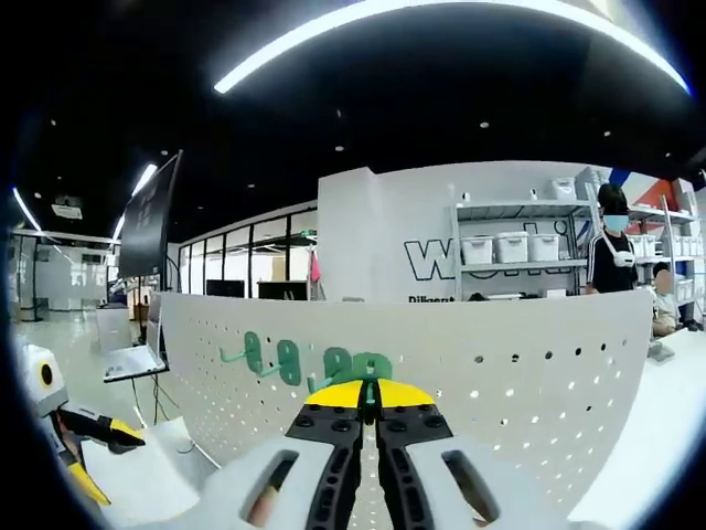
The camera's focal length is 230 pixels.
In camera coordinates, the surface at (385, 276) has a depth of 2.72 m.
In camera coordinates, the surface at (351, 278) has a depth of 2.75 m.
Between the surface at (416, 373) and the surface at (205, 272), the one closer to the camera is the surface at (416, 373).
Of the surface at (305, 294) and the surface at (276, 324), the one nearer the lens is the surface at (276, 324).
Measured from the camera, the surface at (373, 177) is 2.87 m away.
